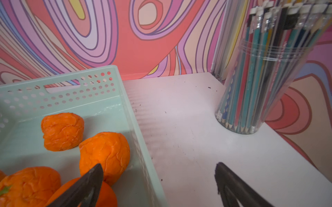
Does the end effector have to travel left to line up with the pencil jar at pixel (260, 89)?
No.
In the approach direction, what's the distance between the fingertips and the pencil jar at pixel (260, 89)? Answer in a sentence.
The pencil jar at pixel (260, 89) lies ahead of the gripper tips, along the gripper axis, by 101 mm.
